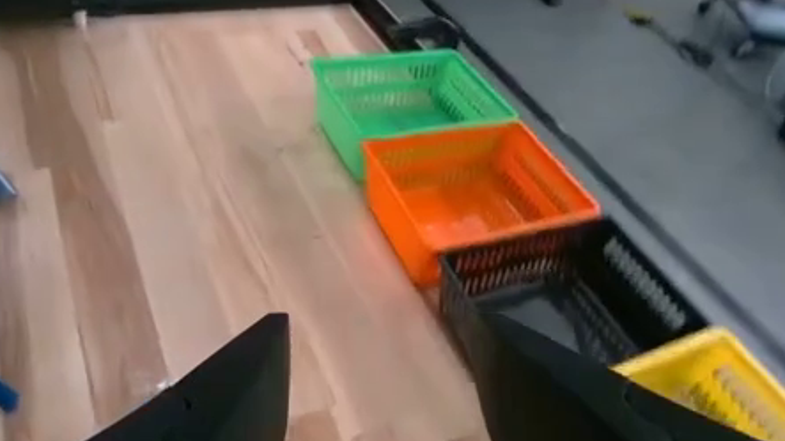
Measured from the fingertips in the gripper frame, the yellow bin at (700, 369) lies twenty-two centimetres right, fifteen centimetres down and twenty-two centimetres forward.
